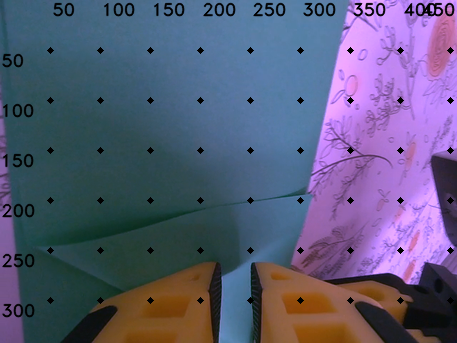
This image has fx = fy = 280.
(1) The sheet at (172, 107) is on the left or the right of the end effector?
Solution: left
